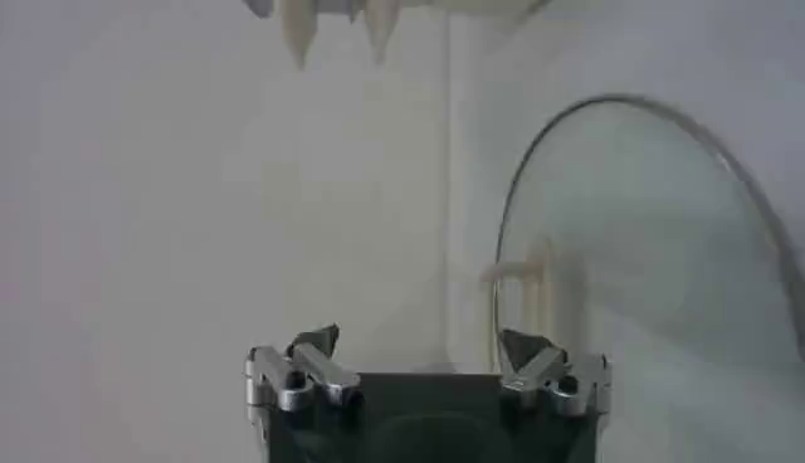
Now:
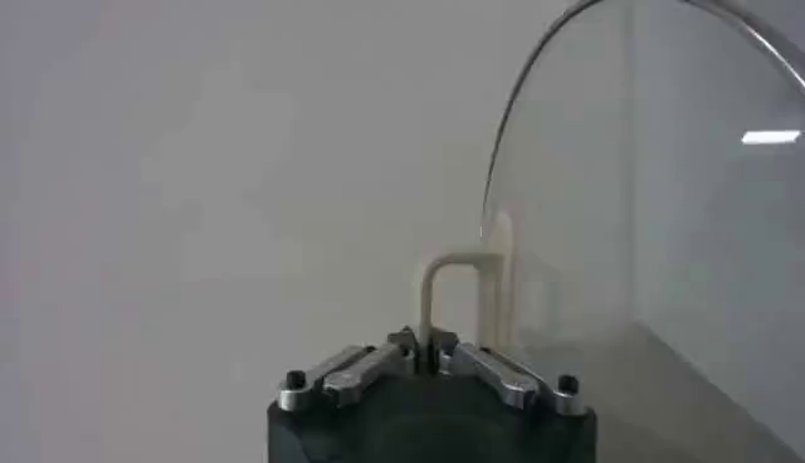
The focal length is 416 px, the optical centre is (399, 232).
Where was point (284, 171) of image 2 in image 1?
[114, 195]
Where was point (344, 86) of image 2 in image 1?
[184, 121]
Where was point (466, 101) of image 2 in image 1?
[300, 150]
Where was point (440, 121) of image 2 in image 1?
[275, 165]
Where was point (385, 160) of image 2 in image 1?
[220, 195]
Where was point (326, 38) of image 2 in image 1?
[170, 75]
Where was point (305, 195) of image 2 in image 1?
[134, 220]
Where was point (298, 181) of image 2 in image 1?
[128, 206]
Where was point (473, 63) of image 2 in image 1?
[308, 119]
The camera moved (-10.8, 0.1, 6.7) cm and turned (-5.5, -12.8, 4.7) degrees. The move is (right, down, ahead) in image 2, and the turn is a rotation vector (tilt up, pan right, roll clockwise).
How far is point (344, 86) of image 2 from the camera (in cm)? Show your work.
Match in image 1: (184, 121)
Lens distortion: small
With the camera's turn undone = (184, 121) rotated by (5.5, 12.8, -4.7) degrees = (278, 102)
Shift in x = 278 - 344 = -66 px
Pixels from centre = 278 - 399 = -121 px
Depth = (focal length * move right - pixels from centre * move ahead) / shift = (416 * (-10.8) - (-121) * 6.7) / (-66) = (-4492.8 - (-810.7)) / (-66) = -3682.1 / (-66) = 55.8 cm
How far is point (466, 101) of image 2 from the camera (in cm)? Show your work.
Match in image 1: (300, 150)
Lens distortion: small
With the camera's turn undone = (300, 150) rotated by (5.5, 12.8, -4.7) degrees = (386, 115)
Shift in x = 386 - 466 = -80 px
Pixels from centre = 386 - 399 = -13 px
Depth = (focal length * move right - pixels from centre * move ahead) / shift = (416 * (-10.8) - (-13) * 6.7) / (-80) = (-4492.8 - (-87.1)) / (-80) = -4405.7 / (-80) = 55.1 cm
